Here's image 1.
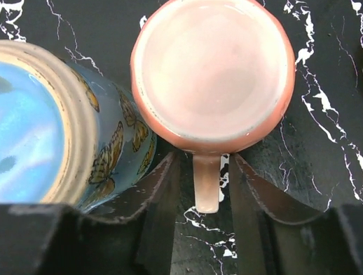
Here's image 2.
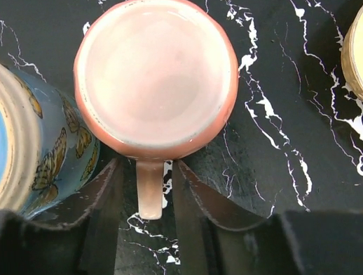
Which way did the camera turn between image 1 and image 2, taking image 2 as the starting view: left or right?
Left.

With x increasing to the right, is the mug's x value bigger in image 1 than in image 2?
Yes.

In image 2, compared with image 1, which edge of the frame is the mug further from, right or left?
Right.

